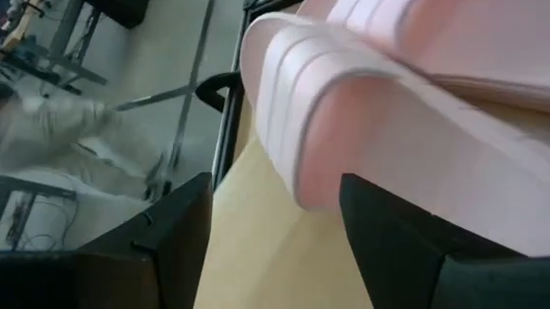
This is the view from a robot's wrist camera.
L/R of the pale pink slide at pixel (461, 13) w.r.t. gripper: Right
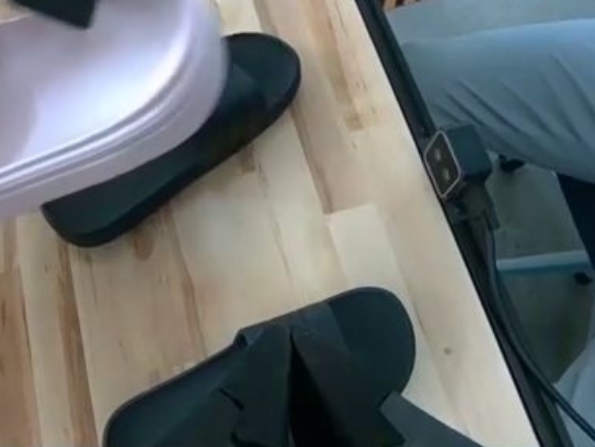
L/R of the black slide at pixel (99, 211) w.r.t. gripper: Left
